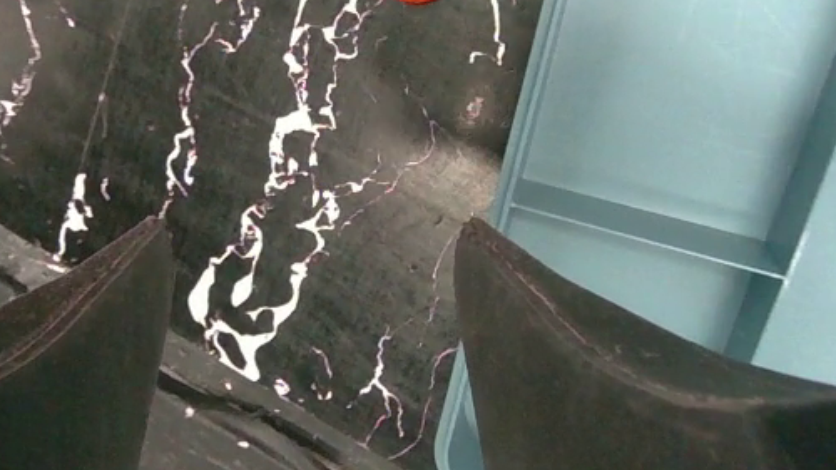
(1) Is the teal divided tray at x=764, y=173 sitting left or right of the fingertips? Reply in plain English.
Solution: Right, judging by the image.
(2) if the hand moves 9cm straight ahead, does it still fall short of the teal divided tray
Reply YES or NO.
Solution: NO
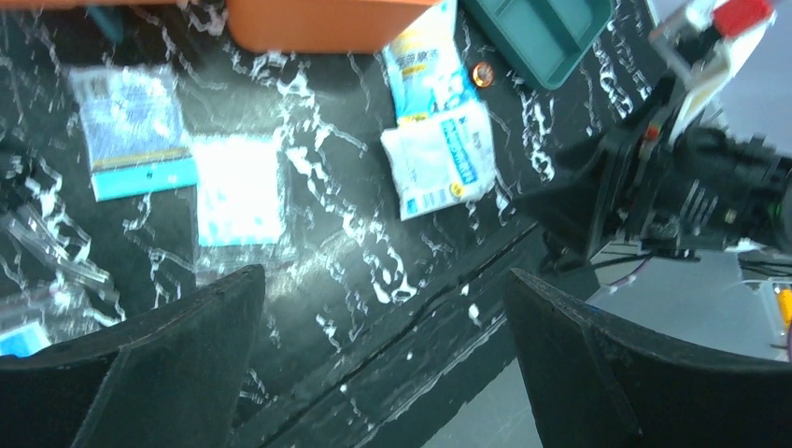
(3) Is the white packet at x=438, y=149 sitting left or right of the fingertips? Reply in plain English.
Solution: Right, judging by the image.
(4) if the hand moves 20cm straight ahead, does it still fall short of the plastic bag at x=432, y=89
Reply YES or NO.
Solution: YES
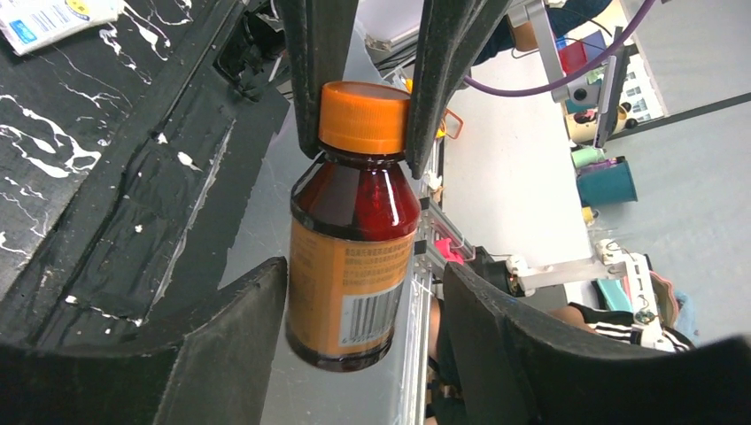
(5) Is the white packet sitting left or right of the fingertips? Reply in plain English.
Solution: Left, judging by the image.
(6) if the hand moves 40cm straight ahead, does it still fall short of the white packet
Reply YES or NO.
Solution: NO
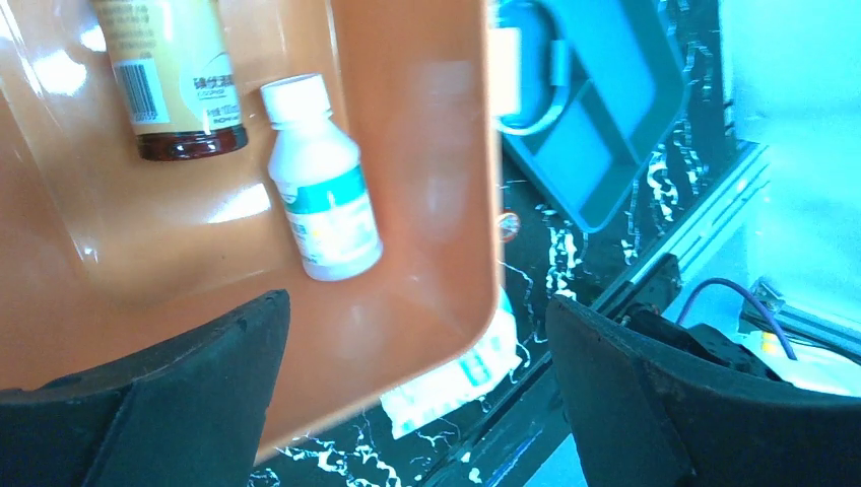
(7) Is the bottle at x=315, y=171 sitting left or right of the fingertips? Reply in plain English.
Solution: Left, judging by the image.
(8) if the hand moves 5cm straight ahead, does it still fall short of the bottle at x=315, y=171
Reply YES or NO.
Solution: YES
